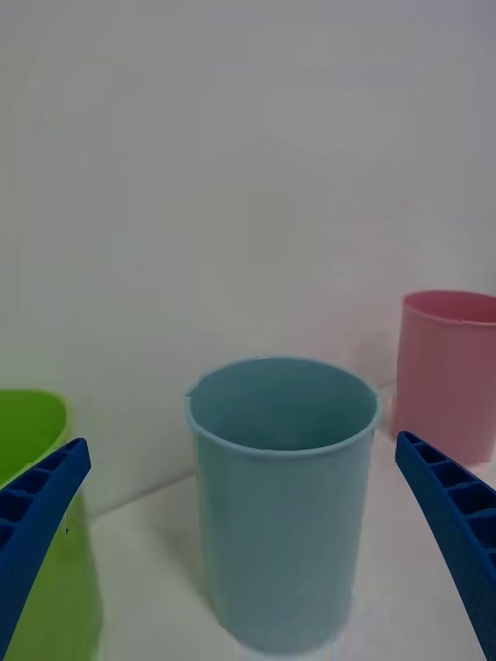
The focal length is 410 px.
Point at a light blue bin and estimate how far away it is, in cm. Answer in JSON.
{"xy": [279, 496], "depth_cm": 28.9}
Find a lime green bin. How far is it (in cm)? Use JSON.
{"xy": [52, 589], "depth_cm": 31.1}
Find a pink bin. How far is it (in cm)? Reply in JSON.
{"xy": [444, 372], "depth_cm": 53.9}
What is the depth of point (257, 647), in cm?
36.0
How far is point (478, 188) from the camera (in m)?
0.78
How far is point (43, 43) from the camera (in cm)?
35.8
